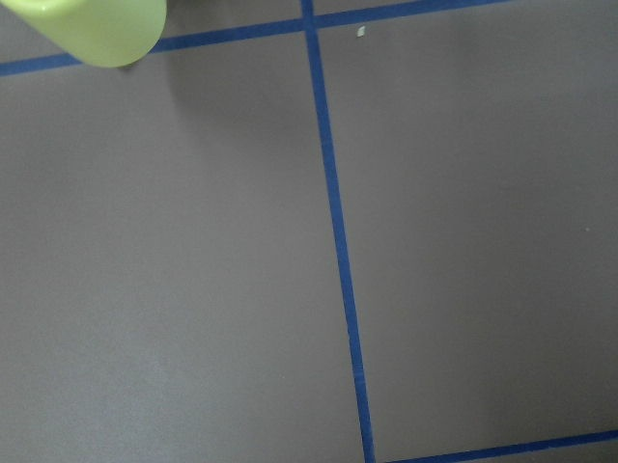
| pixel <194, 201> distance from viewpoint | 37.4 cm |
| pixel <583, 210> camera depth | 38.0 cm |
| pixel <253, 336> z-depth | 39.6 cm |
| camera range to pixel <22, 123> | 36.1 cm |
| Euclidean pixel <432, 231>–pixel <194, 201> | 20.2 cm |
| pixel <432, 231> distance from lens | 38.2 cm |
